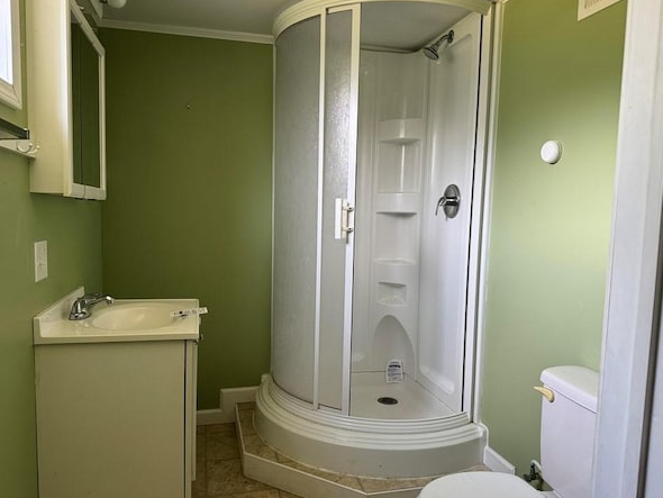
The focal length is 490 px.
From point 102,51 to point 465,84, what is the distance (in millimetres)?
1742

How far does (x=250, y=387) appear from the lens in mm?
2993

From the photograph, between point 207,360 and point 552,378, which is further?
point 207,360

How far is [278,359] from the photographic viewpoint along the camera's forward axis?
268cm

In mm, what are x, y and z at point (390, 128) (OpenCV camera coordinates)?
(358, -729, 2976)

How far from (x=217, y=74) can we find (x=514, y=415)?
7.71 feet

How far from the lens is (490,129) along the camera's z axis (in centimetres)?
228

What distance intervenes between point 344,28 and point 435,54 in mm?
682

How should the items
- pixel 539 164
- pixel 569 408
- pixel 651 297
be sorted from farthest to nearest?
pixel 539 164 > pixel 569 408 > pixel 651 297

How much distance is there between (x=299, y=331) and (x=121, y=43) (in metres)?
1.84

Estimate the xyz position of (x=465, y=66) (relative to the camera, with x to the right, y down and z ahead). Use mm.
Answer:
(681, -922, 2491)

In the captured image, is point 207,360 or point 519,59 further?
point 207,360

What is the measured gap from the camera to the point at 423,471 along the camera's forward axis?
2.20 metres

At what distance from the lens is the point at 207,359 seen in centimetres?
293

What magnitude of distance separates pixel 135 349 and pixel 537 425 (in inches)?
62.4

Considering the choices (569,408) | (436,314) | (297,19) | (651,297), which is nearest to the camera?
(651,297)

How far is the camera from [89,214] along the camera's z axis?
2401 mm

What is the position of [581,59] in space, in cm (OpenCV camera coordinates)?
(90, -68, 176)

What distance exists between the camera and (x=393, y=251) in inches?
124

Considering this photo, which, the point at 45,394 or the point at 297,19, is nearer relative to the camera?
the point at 45,394

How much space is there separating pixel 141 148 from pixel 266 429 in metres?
1.67

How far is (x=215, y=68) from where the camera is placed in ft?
9.18

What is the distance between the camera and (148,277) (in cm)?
280
